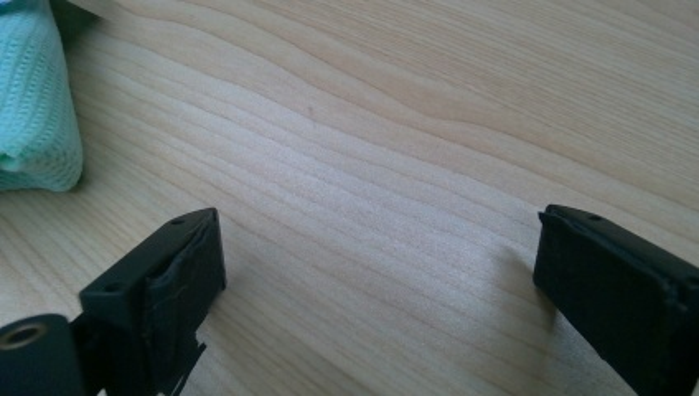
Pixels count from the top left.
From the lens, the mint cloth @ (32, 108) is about 102 mm away.
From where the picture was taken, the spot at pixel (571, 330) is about 94 mm away.
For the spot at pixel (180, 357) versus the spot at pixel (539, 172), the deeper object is the spot at pixel (539, 172).
